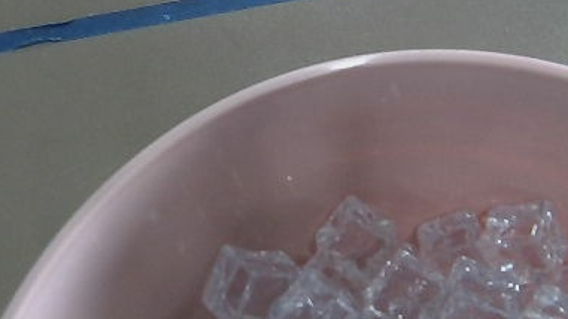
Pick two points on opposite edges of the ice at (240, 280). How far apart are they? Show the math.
True size ≈ 2.0 cm
Edges: (214, 267), (275, 298)
Size in the image = sqrt((275 - 214)^2 + (298 - 267)^2) = 68 px
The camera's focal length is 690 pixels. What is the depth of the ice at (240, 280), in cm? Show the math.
Distance = focal length * true size / size in the image = 690 * 2.0 / 68 = 20.3 cm
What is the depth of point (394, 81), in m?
0.174
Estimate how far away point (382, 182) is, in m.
0.208
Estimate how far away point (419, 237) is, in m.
0.211
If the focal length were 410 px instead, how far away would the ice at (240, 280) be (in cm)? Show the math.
Distance = focal length * true size / size in the image = 410 * 2.0 / 68 = 12.1 cm
